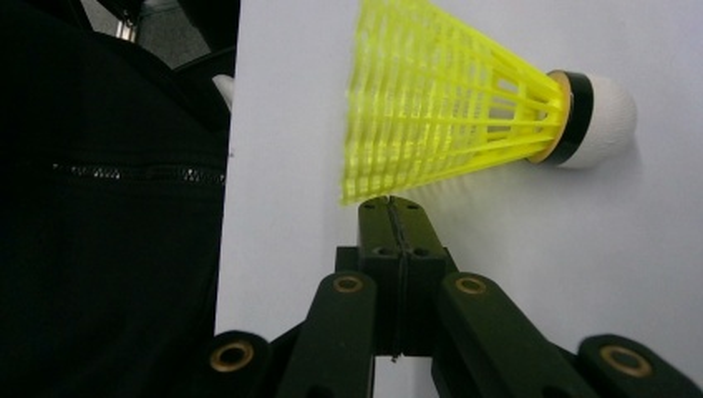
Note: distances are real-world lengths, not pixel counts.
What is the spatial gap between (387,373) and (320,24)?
0.139 metres

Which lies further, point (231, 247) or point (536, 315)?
point (231, 247)

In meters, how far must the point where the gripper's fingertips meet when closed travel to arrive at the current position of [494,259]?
0.038

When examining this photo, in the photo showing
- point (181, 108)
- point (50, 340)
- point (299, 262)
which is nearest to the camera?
point (299, 262)

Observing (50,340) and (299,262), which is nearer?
(299,262)

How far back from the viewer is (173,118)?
0.215 metres

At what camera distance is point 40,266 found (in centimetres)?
19.2

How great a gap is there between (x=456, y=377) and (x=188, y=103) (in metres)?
0.241

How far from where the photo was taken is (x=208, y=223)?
0.190 meters

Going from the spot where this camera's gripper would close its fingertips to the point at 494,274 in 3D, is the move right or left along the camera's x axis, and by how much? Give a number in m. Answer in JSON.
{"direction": "right", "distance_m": 0.036}

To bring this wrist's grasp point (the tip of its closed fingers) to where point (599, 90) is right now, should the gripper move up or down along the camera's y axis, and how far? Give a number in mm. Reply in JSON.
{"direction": "up", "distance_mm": 36}

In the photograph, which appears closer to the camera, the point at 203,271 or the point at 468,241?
the point at 468,241

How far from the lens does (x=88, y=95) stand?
0.227 m

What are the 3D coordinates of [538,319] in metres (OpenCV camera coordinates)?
(0.055, 0.035, 0.105)

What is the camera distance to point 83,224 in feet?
0.668

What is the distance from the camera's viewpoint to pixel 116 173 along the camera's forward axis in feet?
0.696

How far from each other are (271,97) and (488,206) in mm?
98

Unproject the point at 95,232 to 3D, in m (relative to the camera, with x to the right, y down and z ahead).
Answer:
(-0.144, 0.019, 0.201)

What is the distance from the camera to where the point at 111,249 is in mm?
197

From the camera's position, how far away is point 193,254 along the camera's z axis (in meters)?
0.188

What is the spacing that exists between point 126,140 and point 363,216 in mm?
190

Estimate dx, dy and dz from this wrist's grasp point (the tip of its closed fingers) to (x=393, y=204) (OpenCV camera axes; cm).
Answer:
(0.3, -0.5, -1.3)

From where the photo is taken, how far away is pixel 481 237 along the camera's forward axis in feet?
0.380

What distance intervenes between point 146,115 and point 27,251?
9.7 cm

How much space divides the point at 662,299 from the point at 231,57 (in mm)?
422

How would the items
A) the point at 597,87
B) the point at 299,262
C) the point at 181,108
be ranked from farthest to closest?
the point at 181,108 → the point at 299,262 → the point at 597,87

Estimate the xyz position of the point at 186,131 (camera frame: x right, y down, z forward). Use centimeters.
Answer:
(-9.6, -3.9, 20.9)
